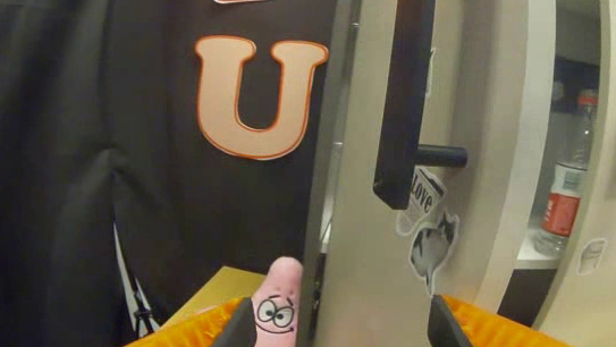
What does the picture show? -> An open, pale cabinet or fridge-like door with a dark handle and stickers, with a clear bottle on a shelf to the right, and a pink cartoon plush in front of a dark cloth bearing a letter U to the left.
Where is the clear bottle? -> The clear bottle is on a white shelf behind the open door.
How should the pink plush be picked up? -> Squeeze its soft body gently.
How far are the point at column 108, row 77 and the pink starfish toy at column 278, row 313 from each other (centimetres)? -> 76.7
